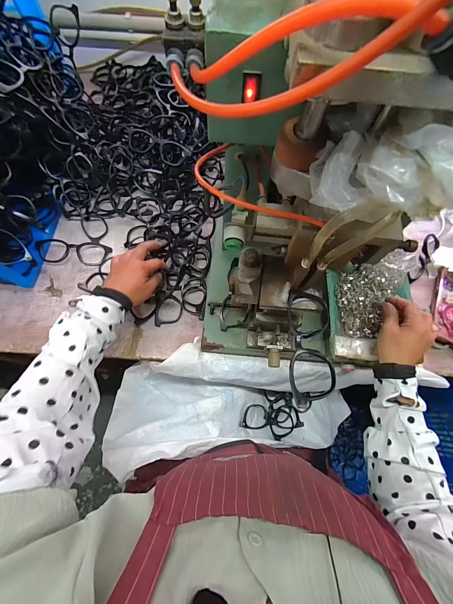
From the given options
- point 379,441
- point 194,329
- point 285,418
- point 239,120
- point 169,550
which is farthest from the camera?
point 285,418

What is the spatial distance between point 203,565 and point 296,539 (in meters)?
0.085

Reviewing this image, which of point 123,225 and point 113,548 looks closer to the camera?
point 113,548

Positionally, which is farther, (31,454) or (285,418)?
(285,418)

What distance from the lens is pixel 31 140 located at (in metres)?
0.501

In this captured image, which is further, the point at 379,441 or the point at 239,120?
the point at 379,441

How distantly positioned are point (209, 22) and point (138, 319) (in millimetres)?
415

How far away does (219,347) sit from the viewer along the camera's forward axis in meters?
0.455

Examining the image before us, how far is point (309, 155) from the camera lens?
177 mm

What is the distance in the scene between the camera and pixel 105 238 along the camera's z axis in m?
0.565

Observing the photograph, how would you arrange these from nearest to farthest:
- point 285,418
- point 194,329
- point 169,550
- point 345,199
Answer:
1. point 345,199
2. point 169,550
3. point 194,329
4. point 285,418

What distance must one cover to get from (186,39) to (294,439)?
2.028 ft

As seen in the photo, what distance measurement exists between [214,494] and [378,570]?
144 mm

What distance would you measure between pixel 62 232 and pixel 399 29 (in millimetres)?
622

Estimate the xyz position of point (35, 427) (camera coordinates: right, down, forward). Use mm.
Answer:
(-198, 130, 276)

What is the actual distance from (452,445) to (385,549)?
0.871 m

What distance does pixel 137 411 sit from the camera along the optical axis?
0.523 meters

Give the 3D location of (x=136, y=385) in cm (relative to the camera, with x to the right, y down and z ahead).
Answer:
(-18.7, 17.4, 55.4)

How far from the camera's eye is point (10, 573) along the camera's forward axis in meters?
0.164

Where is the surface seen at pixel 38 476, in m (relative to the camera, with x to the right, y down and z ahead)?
(-0.163, 0.152, 0.231)

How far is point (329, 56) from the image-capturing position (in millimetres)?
117

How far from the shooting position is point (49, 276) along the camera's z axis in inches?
20.84

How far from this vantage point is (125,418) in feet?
1.681
